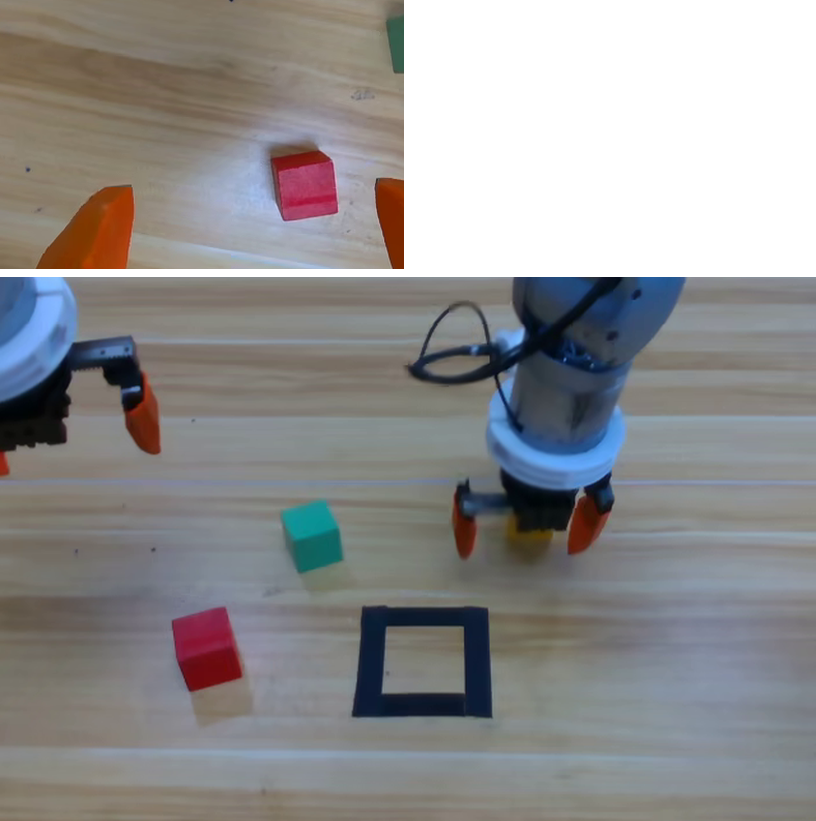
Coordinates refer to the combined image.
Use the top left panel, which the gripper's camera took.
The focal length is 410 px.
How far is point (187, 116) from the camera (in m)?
0.316
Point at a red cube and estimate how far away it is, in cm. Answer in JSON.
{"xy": [303, 184], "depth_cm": 28.7}
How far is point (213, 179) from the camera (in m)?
0.328
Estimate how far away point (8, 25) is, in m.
0.298
